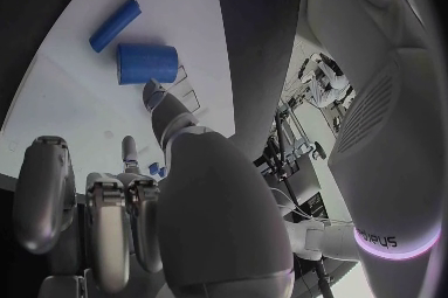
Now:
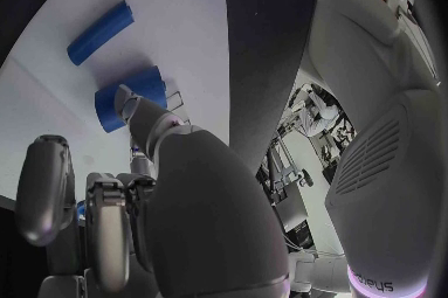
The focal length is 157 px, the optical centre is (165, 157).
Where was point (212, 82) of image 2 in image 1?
[213, 55]
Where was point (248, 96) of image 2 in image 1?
[248, 66]
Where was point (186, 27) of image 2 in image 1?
[185, 11]
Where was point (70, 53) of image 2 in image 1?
[92, 43]
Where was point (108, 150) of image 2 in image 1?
[125, 125]
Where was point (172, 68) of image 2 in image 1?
[177, 47]
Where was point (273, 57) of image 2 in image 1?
[268, 28]
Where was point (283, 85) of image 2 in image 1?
[282, 54]
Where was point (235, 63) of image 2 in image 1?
[232, 37]
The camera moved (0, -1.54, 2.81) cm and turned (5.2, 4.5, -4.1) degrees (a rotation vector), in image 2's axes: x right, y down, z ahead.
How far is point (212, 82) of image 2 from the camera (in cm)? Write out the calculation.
Match in image 1: (213, 55)
Lens distortion: too large to triangulate
Estimated depth: about 17.1 cm
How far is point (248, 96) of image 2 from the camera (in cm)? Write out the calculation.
Match in image 1: (248, 66)
Lens distortion: too large to triangulate
Estimated depth: about 21.3 cm
